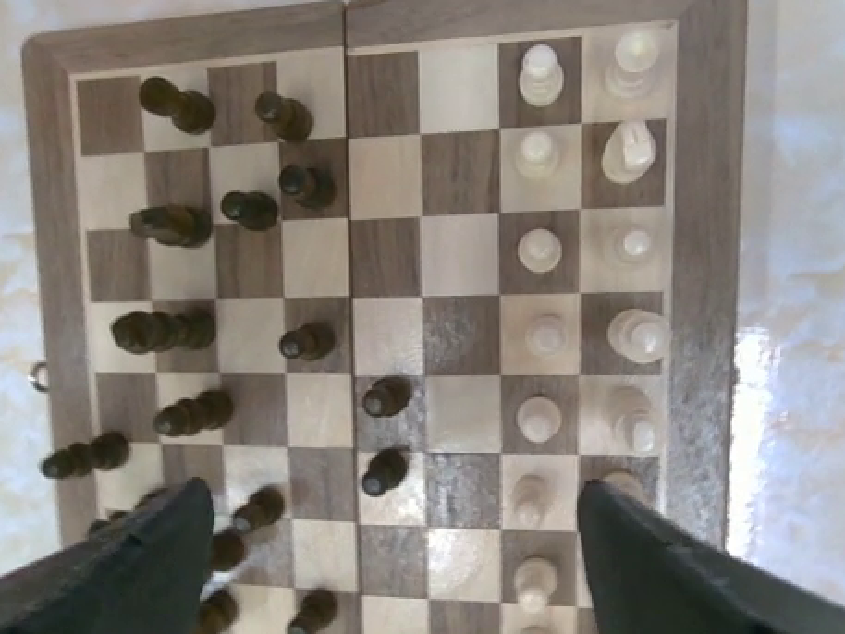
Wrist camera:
Which way should a virtual pan shift the view, left or right, so that the dark pawn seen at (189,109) drifts toward the centre? Answer: left
Would the dark pawn be left of centre in a horizontally flipped copy of this image? Answer: no
